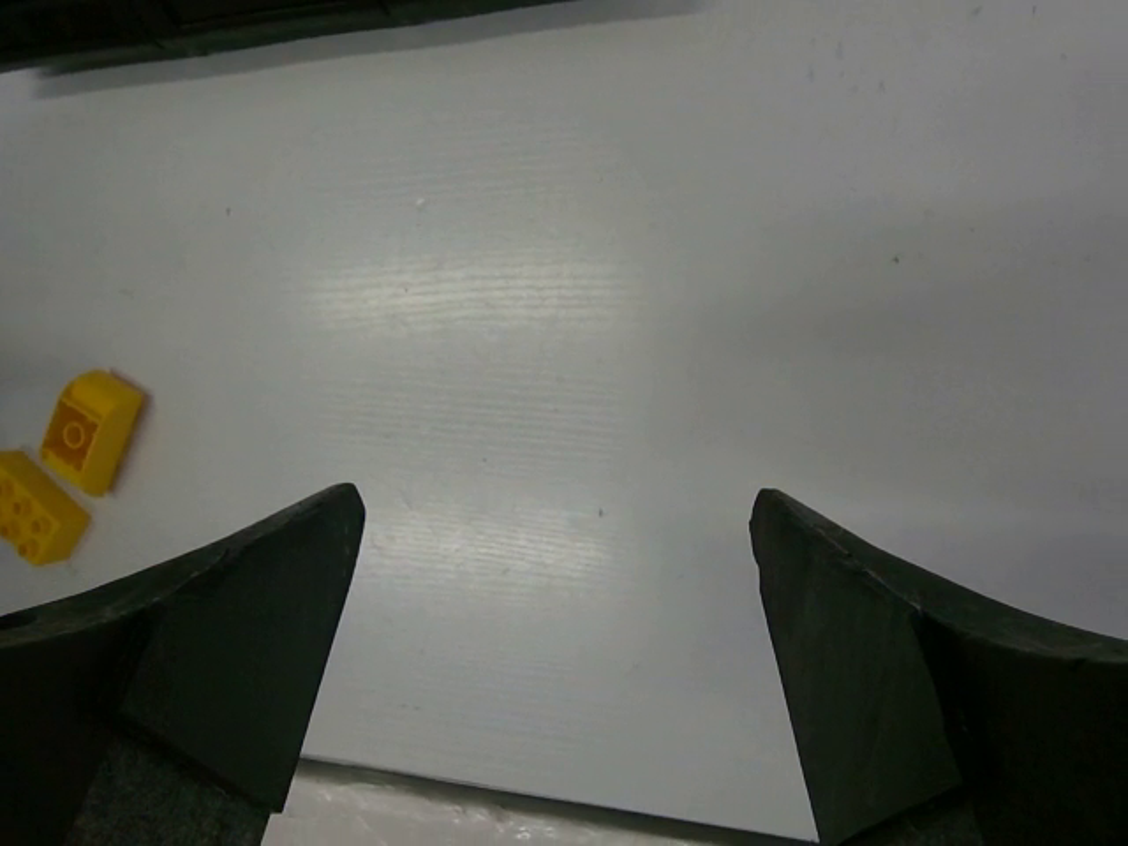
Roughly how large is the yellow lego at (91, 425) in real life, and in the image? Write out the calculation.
Actual span ≈ 5.9 cm
Edge pixels: (69, 480), (112, 376)
Apparent span = √((112 - 69)² + (480 - 376)²) = 113 px
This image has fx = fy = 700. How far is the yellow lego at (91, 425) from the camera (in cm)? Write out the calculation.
Distance = focal length × actual span / apparent span = 700 × 5.9 / 113 = 36.5 cm
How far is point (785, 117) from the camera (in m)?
0.288
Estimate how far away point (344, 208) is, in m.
0.339
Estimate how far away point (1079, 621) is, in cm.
26.8
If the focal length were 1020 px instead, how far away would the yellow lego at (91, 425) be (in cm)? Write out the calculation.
Distance = focal length × actual span / apparent span = 1020 × 5.9 / 113 = 53.3 cm
